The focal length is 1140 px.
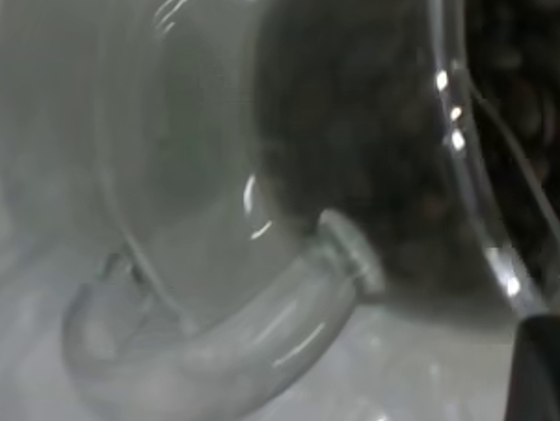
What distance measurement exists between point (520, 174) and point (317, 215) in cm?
2.9

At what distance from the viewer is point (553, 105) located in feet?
0.57

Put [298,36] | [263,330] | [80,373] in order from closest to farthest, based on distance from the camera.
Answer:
[263,330] < [298,36] < [80,373]

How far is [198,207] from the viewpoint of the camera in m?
0.21

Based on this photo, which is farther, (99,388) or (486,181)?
(99,388)

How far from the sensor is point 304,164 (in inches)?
6.67

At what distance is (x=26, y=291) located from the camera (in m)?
0.19

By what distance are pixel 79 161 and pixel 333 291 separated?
2.71 inches

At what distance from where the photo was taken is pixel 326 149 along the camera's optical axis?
0.540 feet

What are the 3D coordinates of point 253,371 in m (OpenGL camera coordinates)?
(-0.003, -0.021, -0.148)

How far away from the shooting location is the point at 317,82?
16.5 centimetres

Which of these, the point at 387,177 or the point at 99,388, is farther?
the point at 99,388

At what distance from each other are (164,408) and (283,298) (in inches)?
2.79

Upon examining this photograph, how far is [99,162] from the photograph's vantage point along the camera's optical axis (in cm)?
20.4

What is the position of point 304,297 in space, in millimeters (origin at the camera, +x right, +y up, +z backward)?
(3, -11, -148)

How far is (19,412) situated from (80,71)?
61 mm

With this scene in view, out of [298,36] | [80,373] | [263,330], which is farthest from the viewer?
[80,373]

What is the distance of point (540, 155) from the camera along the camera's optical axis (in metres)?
0.17

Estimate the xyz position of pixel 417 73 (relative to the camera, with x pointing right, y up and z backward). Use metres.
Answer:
(0.018, 0.018, -0.150)

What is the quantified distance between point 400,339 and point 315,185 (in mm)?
111

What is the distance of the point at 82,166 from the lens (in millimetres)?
201

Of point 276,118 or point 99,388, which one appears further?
point 99,388
